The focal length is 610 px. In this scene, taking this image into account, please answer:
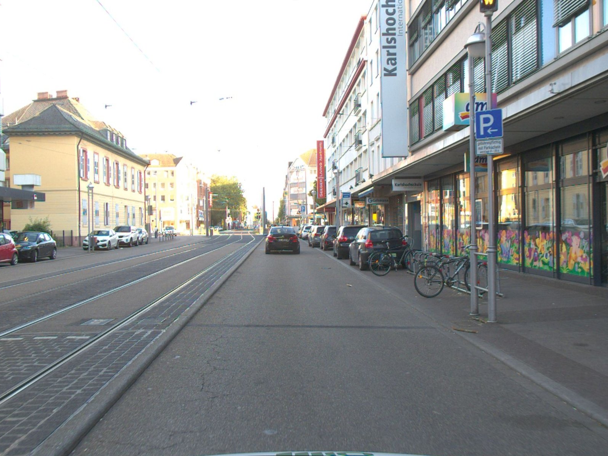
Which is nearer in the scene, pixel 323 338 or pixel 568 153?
pixel 323 338

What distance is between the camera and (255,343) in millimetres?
8181

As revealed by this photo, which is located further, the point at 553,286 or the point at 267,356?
the point at 553,286

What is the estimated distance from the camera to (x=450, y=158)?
66.4 ft

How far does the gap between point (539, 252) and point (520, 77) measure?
4.61 m

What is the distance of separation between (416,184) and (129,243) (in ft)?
97.5

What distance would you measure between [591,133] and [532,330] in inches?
246

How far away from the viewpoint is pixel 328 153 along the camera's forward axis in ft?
261

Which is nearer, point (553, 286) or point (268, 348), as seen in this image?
point (268, 348)

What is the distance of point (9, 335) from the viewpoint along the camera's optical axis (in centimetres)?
868

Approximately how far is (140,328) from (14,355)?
196 centimetres

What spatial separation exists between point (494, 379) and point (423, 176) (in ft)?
71.0

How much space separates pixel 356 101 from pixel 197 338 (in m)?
44.9

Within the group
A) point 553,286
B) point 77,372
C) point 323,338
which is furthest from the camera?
point 553,286

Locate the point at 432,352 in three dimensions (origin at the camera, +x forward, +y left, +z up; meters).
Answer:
(7.59, -1.58, -1.47)

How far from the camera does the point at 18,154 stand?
49.3 metres

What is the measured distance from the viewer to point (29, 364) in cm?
661

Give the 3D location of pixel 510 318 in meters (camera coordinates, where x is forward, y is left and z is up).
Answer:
(9.99, -3.34, -1.39)

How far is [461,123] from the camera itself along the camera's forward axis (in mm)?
17277

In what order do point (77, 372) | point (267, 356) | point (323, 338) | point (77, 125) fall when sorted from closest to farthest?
1. point (77, 372)
2. point (267, 356)
3. point (323, 338)
4. point (77, 125)

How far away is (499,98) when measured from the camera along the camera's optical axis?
18157mm

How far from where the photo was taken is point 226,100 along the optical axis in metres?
21.8

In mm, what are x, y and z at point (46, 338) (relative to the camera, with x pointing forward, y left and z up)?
(8252, 3489, -1429)
